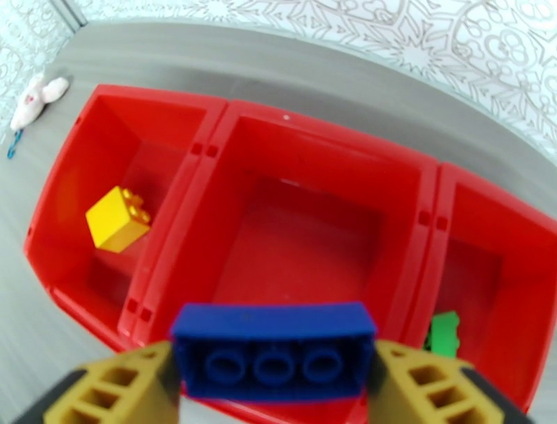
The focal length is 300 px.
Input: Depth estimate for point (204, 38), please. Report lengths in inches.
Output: 11.0 in
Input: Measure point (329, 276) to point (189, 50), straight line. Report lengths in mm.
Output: 275 mm
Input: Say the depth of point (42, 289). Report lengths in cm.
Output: 21.9 cm
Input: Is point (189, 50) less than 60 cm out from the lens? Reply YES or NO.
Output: YES
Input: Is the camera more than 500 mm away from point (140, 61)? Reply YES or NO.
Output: NO
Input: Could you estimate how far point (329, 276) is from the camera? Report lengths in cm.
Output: 19.7 cm
